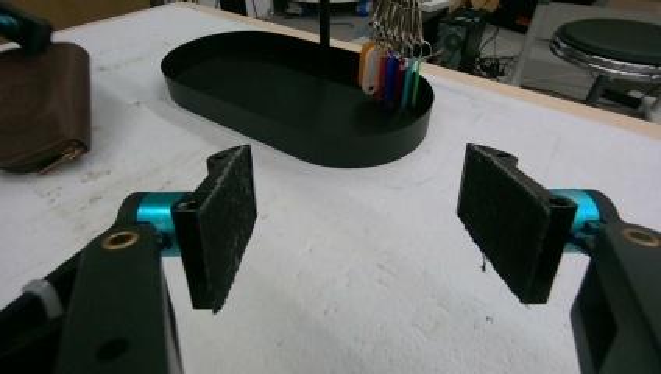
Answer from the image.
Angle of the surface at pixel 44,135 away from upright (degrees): 58°
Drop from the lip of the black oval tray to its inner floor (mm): 28mm
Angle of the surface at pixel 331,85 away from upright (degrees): 87°
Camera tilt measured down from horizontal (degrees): 42°
